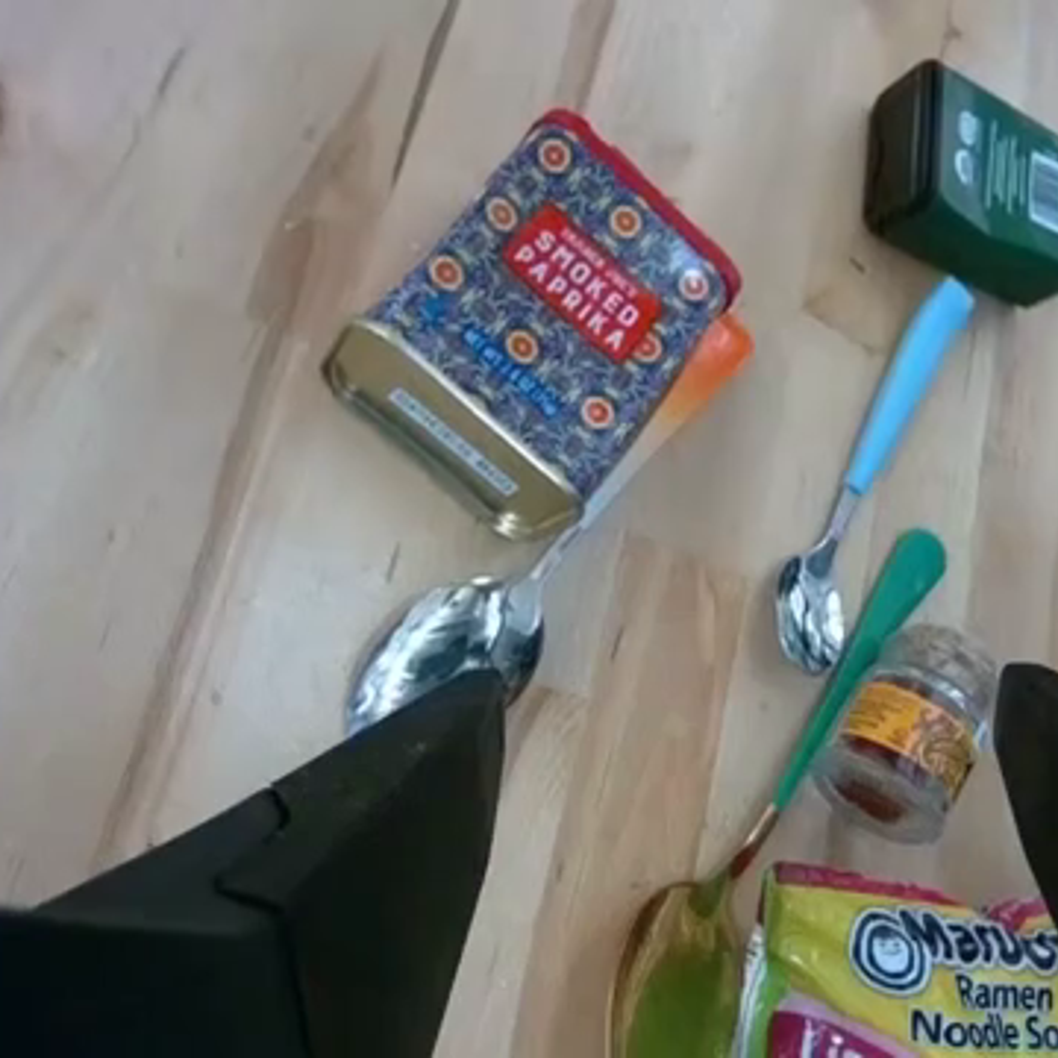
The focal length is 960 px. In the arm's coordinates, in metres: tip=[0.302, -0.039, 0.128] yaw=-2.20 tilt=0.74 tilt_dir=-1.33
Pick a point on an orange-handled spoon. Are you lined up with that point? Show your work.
Orange-handled spoon: at (442, 648)
Going straight down, the gripper lands at: (416, 713)
Offset right in the image: about 0.003 m
Offset up in the image: about 0.016 m
Image right, in the arm's axes = (cos(yaw), sin(yaw)) = (cos(-2.20), sin(-2.20)) = (-0.589, -0.808)
Image up, in the arm's axes = (-sin(yaw), cos(yaw)) = (0.808, -0.589)
Move = offset right * image right + offset up * image up = 0.003 * (-0.589, -0.808) + 0.016 * (0.808, -0.589) = (0.011, -0.012) m
Goal = tip + move = (0.302, -0.039) + (0.011, -0.012) = (0.313, -0.051) m
Distance to move = sqrt(0.011^2 + (-0.012)^2) = 0.016 m
Lined up (within 0.02 m)? 0.016 < 0.02, so yes
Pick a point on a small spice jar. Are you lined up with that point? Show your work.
Small spice jar: at (900, 733)
Going straight down, the gripper lands at: (416, 713)
Offset right in the image: about 0.125 m
Offset up in the image: about -0.005 m
Image right, in the arm's axes = (cos(yaw), sin(yaw)) = (cos(-2.20), sin(-2.20)) = (-0.589, -0.808)
Image up, in the arm's axes = (-sin(yaw), cos(yaw)) = (0.808, -0.589)
Move = offset right * image right + offset up * image up = 0.125 * (-0.589, -0.808) + (-0.005) * (0.808, -0.589) = (-0.078, -0.098) m
Goal = tip + move = (0.302, -0.039) + (-0.078, -0.098) = (0.224, -0.137) m
Distance to move = sqrt((-0.078)^2 + (-0.098)^2) = 0.125 m
Lined up (within 0.02 m)? 0.125 >= 0.02, so no
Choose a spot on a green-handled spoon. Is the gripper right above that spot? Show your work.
Green-handled spoon: at (824, 706)
Going straight down, the gripper lands at: (416, 713)
Offset right in the image: about 0.123 m
Offset up in the image: about 0.003 m
Image right, in the arm's axes = (cos(yaw), sin(yaw)) = (cos(-2.20), sin(-2.20)) = (-0.589, -0.808)
Image up, in the arm's axes = (-sin(yaw), cos(yaw)) = (0.808, -0.589)
Move = offset right * image right + offset up * image up = 0.123 * (-0.589, -0.808) + 0.003 * (0.808, -0.589) = (-0.070, -0.101) m
Goal = tip + move = (0.302, -0.039) + (-0.070, -0.101) = (0.232, -0.140) m
Distance to move = sqrt((-0.070)^2 + (-0.101)^2) = 0.123 m
Lined up (within 0.02 m)? 0.123 >= 0.02, so no
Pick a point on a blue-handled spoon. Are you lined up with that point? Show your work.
Blue-handled spoon: at (880, 442)
Going straight down, the gripper lands at: (416, 713)
Offset right in the image: about 0.147 m
Offset up in the image: about 0.090 m
Image right, in the arm's axes = (cos(yaw), sin(yaw)) = (cos(-2.20), sin(-2.20)) = (-0.589, -0.808)
Image up, in the arm's axes = (-sin(yaw), cos(yaw)) = (0.808, -0.589)
Move = offset right * image right + offset up * image up = 0.147 * (-0.589, -0.808) + 0.090 * (0.808, -0.589) = (-0.014, -0.172) m
Goal = tip + move = (0.302, -0.039) + (-0.014, -0.172) = (0.288, -0.211) m
Distance to move = sqrt((-0.014)^2 + (-0.172)^2) = 0.173 m
Lined up (within 0.02 m)? 0.173 >= 0.02, so no
